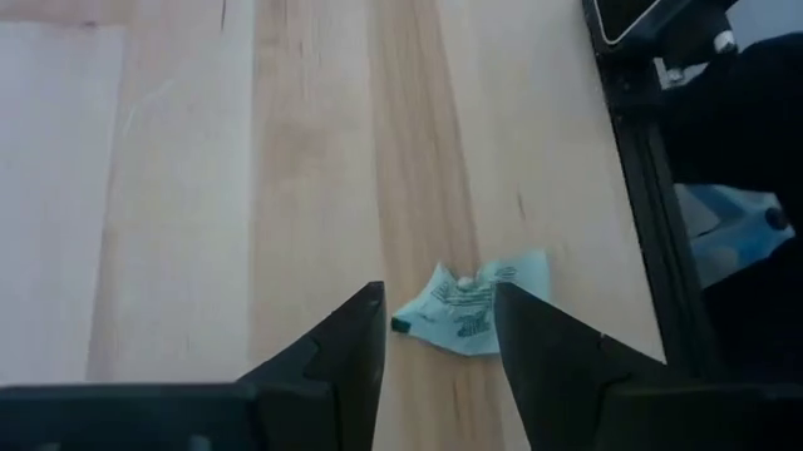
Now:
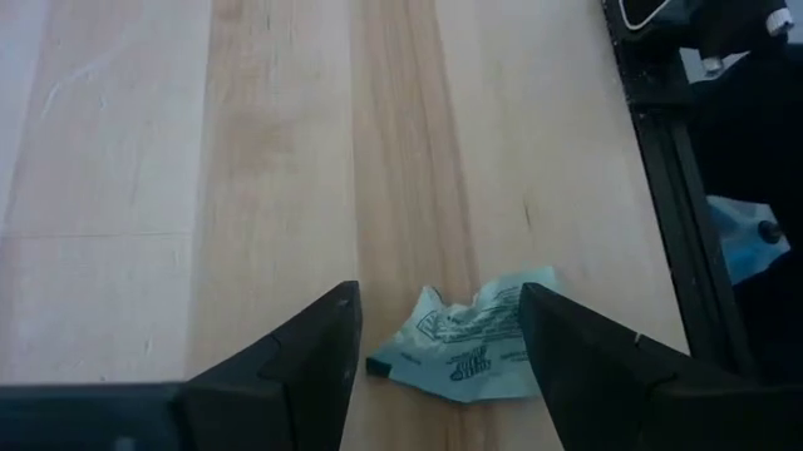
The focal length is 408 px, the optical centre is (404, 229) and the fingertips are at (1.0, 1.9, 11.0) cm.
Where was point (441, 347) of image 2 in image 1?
[450, 309]
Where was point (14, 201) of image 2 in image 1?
[113, 202]
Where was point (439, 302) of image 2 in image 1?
[450, 276]
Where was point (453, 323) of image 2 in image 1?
[461, 291]
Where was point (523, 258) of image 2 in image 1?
[519, 244]
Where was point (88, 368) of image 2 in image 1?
[174, 338]
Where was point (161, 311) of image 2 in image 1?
[226, 293]
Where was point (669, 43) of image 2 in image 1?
[641, 55]
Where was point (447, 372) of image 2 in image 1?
[455, 329]
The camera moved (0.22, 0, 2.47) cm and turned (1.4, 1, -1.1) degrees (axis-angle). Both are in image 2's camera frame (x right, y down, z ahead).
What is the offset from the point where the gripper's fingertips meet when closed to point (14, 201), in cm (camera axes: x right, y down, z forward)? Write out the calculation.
In image 1: (113, 202)
Lens distortion: small
With the camera's turn undone = (113, 202) rotated by (-1.4, -1, 1.1) degrees = (103, 206)
Shift in x = 103 - 14 = 89 px
Pixels from centre = 103 - 404 = -301 px
Depth = (focal length * move right - pixels from centre * move ahead) / shift = (408 * 0.22 - (-301) * 2.47) / 89 = (89.76 - (-743.47)) / 89 = 833.23 / 89 = 9.4 cm
Right of the camera: about -9.1 cm
Down from the camera: about -0.7 cm
Offset = (right, down, depth) - fingertips = (-9.1, -0.7, 9.4) - (1.0, 1.9, 11.0) = (-10.1, -2.6, -1.6) cm
Would the fingertips close on that exact spot? no
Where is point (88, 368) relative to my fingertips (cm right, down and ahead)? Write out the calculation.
In image 1: (174, 338)
Lens distortion: small
With the camera's turn undone = (174, 338) rotated by (-1.4, -1, 1.1) degrees = (161, 345)
Shift in x = 161 - 88 = 73 px
Pixels from centre = 161 - 404 = -243 px
Depth = (focal length * move right - pixels from centre * move ahead) / shift = (408 * 0.22 - (-243) * 2.47) / 73 = (89.76 - (-600.21)) / 73 = 689.97 / 73 = 9.5 cm
Right of the camera = (x - centre x) * depth / focal length = (88 - 404) * 9.5 / 408 = -7.4 cm
Down from the camera = (y - centre y) * depth / focal length = (368 - 229) * 9.5 / 408 = 3.2 cm
Offset = (right, down, depth) - fingertips = (-7.4, 3.2, 9.5) - (1.0, 1.9, 11.0) = (-8.4, 1.3, -1.5) cm
Would the fingertips close on that exact spot? no
